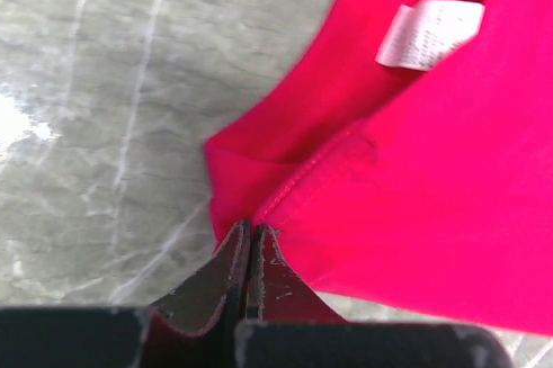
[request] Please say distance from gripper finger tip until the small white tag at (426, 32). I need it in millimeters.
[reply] 100 millimeters
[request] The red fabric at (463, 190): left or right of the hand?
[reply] right
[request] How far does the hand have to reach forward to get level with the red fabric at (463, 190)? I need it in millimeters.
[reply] 56 millimeters
